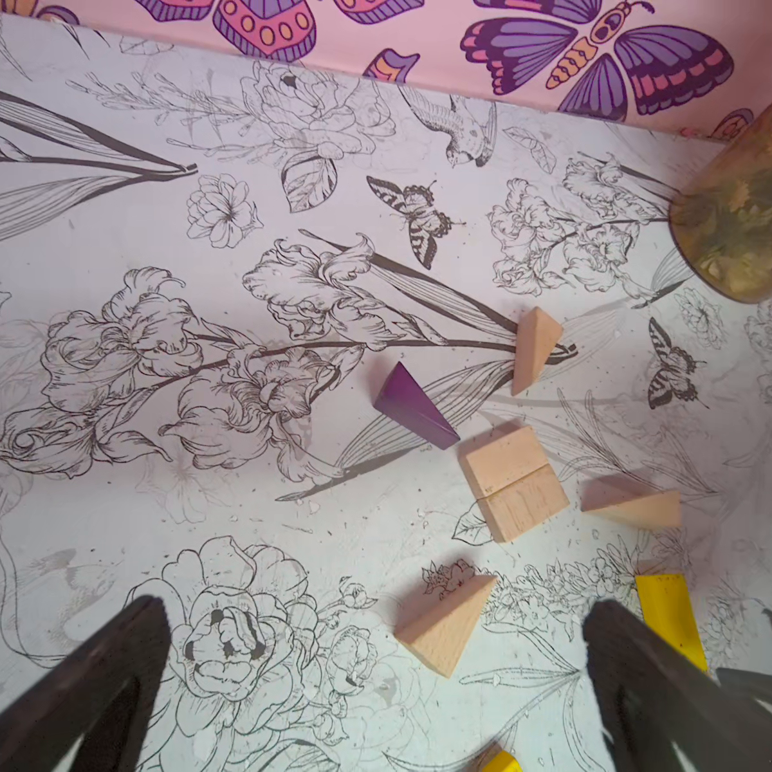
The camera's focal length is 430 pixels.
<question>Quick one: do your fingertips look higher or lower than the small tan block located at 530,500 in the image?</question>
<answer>lower</answer>
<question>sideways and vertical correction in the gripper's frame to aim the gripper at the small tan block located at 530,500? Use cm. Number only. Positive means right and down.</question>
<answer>[10.4, 11.7]</answer>
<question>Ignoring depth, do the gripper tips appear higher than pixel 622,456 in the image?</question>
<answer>no</answer>
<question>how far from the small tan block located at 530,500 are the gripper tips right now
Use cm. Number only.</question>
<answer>23.0</answer>
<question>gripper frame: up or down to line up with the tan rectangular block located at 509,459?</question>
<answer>down</answer>
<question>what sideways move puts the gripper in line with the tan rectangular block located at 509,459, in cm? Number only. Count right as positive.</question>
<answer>9.1</answer>
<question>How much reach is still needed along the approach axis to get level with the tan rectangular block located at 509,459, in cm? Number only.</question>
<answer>18.6</answer>
